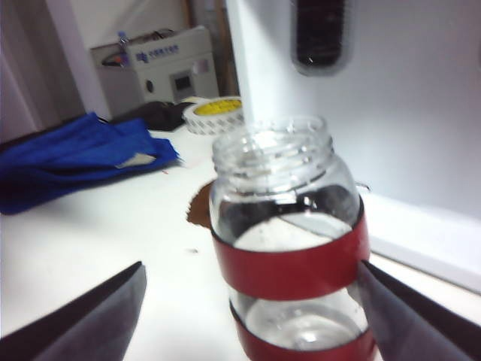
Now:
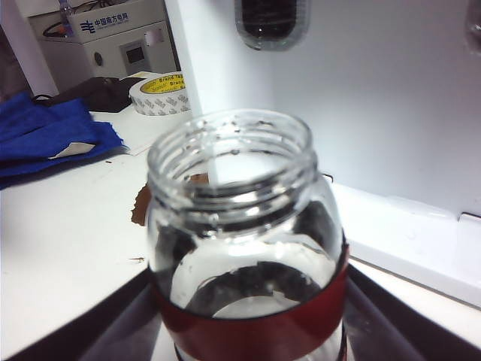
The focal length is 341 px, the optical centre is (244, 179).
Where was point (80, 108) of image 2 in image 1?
[141, 126]
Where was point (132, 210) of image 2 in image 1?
[187, 213]
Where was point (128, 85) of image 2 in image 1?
[181, 108]
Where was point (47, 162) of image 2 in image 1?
[114, 170]
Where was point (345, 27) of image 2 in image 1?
[382, 56]
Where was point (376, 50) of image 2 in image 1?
[408, 75]
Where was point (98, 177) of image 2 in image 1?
[156, 185]
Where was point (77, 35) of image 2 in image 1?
[132, 65]
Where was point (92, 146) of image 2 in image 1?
[153, 158]
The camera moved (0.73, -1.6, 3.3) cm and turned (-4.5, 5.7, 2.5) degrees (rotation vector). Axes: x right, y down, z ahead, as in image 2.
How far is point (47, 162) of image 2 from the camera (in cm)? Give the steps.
Match in image 1: (114, 170)
Lens distortion: small
With the camera's turn undone = (114, 170) rotated by (4.5, -5.7, -2.5) degrees = (72, 149)
Parallax in x = 72 - 47 = 25 px
Pixels from centre = 72 - 244 = -172 px
Depth = (focal length * move right - pixels from centre * move ahead) / parallax = (341 * 0.73 - (-172) * 3.3) / 25 = (248.93 - (-567.6)) / 25 = 816.53 / 25 = 32.7 cm
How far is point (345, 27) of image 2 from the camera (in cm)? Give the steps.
Match in image 1: (382, 56)
Lens distortion: small
With the camera's turn undone = (382, 56) rotated by (4.5, -5.7, -2.5) degrees = (342, 24)
Parallax in x = 342 - 345 = -3 px, too small to triangulate
Depth ~ 16.5 cm
